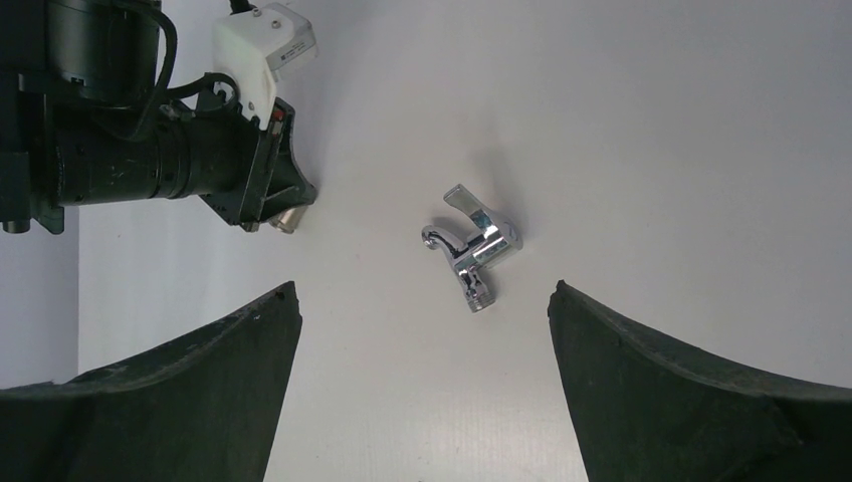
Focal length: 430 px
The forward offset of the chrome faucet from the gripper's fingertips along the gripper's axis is 105 millimetres.
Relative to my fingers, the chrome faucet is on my right.
